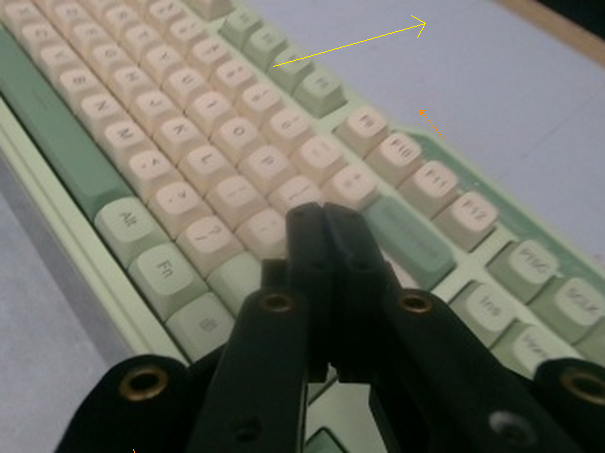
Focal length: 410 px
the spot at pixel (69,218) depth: 14.2 cm
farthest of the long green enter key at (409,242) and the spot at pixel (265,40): the spot at pixel (265,40)
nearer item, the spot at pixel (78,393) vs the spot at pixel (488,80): the spot at pixel (78,393)
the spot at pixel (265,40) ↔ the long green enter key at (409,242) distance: 11.9 cm
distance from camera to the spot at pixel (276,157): 16.2 cm
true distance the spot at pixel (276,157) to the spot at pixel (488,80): 19.6 cm
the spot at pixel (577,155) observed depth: 25.5 cm
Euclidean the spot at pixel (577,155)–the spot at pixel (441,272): 17.1 cm
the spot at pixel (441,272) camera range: 14.7 cm
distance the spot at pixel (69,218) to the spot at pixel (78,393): 6.0 cm
